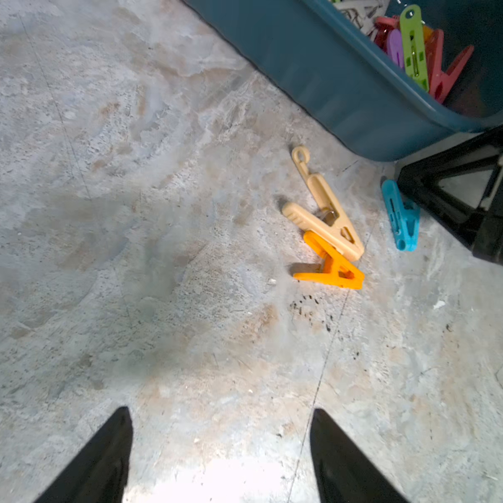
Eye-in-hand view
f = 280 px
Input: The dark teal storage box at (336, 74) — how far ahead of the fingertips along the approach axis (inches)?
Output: 4.7 in
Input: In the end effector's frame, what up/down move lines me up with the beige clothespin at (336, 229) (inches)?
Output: 0.9 in up
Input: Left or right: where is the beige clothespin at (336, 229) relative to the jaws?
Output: right
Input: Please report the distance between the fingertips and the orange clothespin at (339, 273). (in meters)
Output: 0.128 m
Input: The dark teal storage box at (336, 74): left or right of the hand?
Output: right
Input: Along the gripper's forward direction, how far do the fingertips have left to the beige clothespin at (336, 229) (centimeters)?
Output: 10.3 cm
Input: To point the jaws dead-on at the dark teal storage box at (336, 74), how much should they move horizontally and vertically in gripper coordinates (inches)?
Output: 2.5 in right; 4.0 in up
